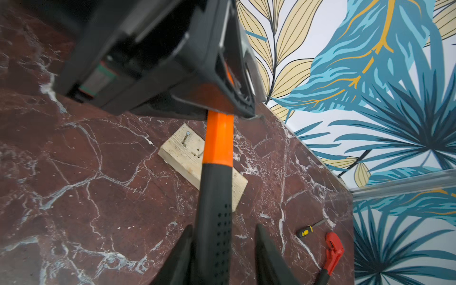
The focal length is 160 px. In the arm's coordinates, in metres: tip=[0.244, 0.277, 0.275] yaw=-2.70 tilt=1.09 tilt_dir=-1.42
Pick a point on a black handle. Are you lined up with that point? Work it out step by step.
Black handle: at (216, 209)
Where the gripper would land, going straight down: (225, 231)
Gap right in the image ≈ -0.014 m
Gap up in the image ≈ 0.009 m
Image right, in the arm's axes = (cos(yaw), sin(yaw)) = (cos(-2.70), sin(-2.70)) = (-0.904, -0.427)
Image up, in the arm's axes = (-sin(yaw), cos(yaw)) = (0.427, -0.904)
Move = gap right × image right + gap up × image up = -0.014 × (-0.904, -0.427) + 0.009 × (0.427, -0.904) = (0.016, -0.002) m
Target = tip + move = (0.244, 0.277) + (0.016, -0.002) = (0.260, 0.275) m
Length of the move = √(0.016² + (-0.002)²) = 0.016 m
Lined up (within 0.02 m)? 0.016 < 0.02, so yes
